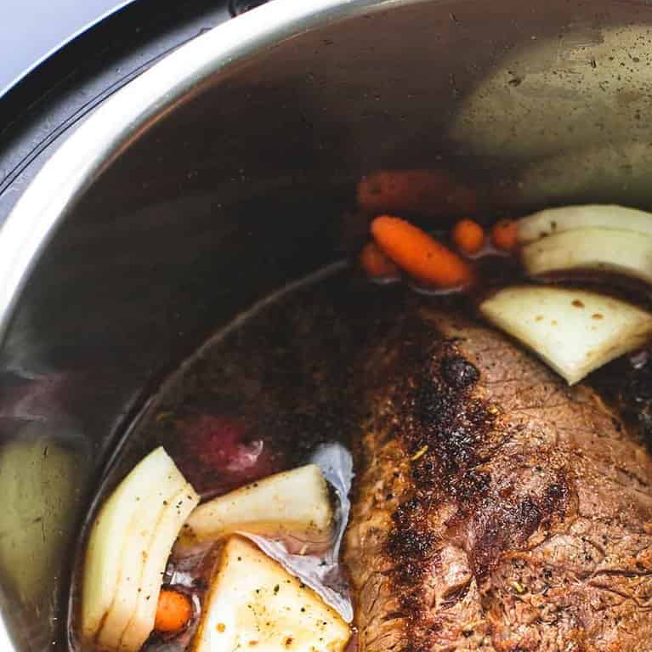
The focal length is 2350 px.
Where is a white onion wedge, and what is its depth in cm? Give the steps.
Location: (132, 553)
Opposite edges: (103, 646), (164, 449)
Size in the image = √((164 − 103)² + (646 − 449)²) = 206 px
Actual size ≈ 5.5 cm
Distance = focal length × actual size ÷ size in the image = 2350 × 5.5 ÷ 206 = 62.7 cm
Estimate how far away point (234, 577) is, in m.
0.613
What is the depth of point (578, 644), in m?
0.580
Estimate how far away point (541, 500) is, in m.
0.596
